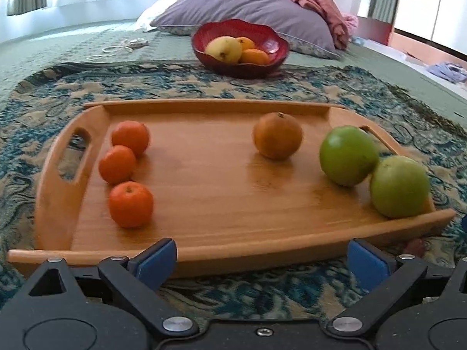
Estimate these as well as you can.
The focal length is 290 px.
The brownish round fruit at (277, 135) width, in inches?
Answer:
2.0 inches
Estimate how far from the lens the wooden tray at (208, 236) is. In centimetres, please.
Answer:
20.9 centimetres
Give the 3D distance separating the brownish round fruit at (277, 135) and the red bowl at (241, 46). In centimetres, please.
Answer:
36.3 centimetres
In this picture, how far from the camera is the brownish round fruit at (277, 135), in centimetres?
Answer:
28.2 centimetres
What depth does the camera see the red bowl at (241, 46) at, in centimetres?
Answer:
56.2 centimetres
